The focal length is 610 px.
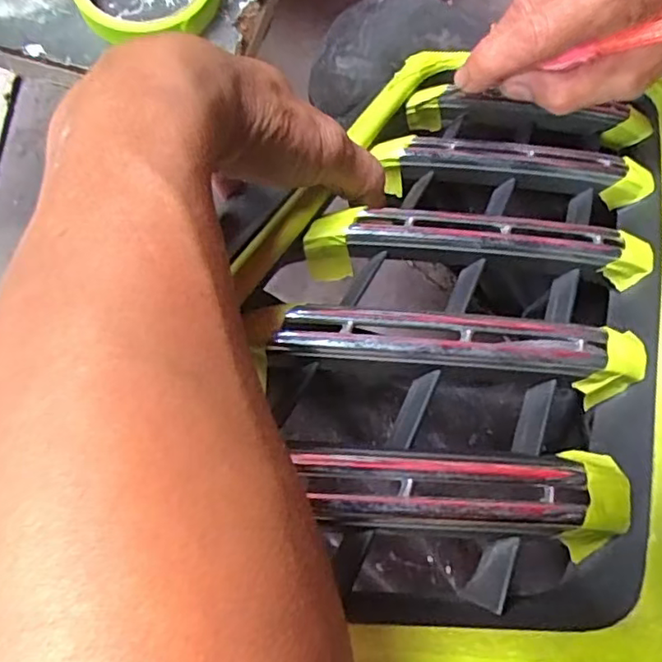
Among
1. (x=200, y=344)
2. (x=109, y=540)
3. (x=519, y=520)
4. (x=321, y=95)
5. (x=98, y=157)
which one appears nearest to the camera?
(x=109, y=540)

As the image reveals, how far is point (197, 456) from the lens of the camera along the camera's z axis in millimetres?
105

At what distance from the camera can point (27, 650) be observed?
82 millimetres

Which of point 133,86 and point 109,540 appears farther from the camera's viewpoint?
point 133,86

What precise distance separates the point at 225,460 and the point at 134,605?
0.093ft

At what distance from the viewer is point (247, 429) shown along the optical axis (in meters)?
0.118

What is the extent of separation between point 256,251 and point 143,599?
15.9 centimetres

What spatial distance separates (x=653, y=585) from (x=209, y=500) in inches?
5.54

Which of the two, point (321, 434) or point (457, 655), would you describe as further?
point (321, 434)

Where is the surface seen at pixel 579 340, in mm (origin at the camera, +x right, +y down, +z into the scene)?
(91, 3, 219)

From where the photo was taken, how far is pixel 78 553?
0.291 ft

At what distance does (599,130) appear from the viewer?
32.2cm

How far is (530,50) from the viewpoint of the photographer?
25.7 centimetres

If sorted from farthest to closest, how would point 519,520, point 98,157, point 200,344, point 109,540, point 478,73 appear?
point 478,73 → point 519,520 → point 98,157 → point 200,344 → point 109,540

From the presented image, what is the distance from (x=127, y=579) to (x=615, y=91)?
28.3cm

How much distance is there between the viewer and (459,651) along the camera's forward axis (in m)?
0.155

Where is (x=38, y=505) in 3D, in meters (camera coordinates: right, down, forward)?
(-0.043, 0.025, 0.093)

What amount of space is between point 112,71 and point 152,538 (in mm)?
136

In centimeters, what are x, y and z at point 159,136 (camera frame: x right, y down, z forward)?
(-4.3, -4.9, 15.3)

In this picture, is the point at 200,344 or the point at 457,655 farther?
the point at 457,655

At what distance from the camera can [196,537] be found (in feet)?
0.311

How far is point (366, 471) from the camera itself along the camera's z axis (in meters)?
0.184

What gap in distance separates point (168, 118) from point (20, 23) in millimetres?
312
